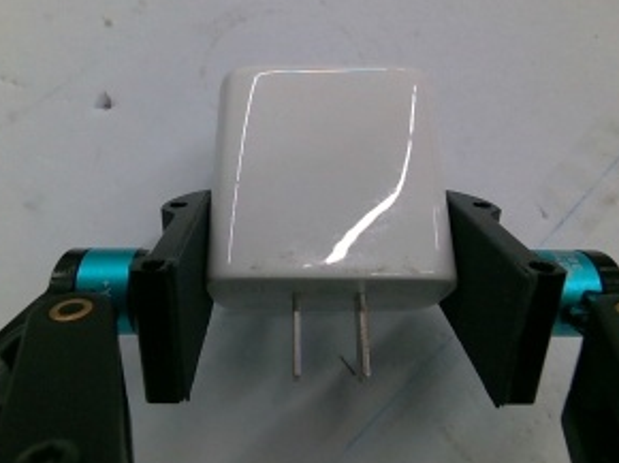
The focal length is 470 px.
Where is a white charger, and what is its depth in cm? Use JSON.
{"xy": [329, 240], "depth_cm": 7.9}
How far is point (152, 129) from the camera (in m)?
0.134
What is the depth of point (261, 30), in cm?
14.8
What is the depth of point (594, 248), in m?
0.115
